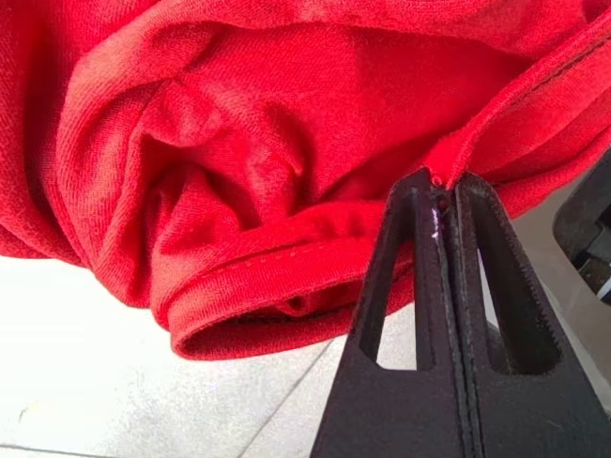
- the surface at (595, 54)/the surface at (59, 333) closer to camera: surface at (595, 54)
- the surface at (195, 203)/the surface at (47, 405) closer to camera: surface at (195, 203)
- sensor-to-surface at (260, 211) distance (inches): 5.4
